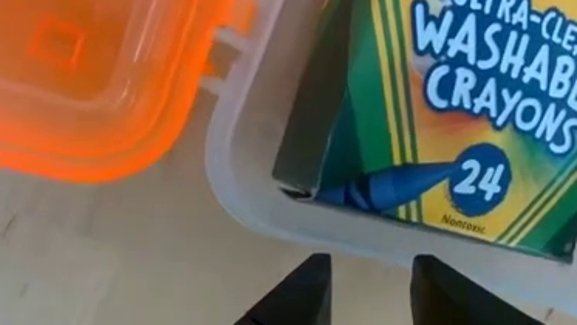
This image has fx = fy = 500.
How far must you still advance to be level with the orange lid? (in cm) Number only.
1.3
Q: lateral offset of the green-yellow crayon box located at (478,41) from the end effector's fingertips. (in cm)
right by 1.9
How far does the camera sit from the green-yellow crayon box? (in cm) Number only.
9.7
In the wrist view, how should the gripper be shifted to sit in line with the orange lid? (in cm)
left by 7.3, then up by 5.4
